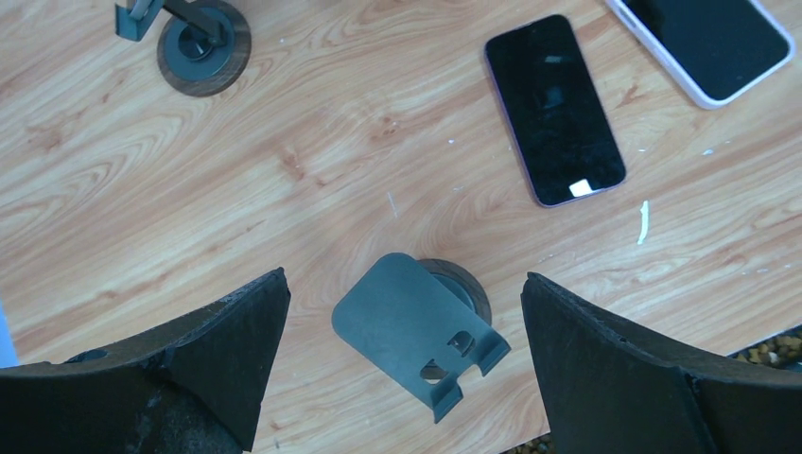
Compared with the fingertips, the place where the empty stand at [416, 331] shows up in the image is lower.
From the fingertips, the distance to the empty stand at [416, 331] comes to 4.7 inches.
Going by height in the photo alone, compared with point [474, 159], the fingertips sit lower.
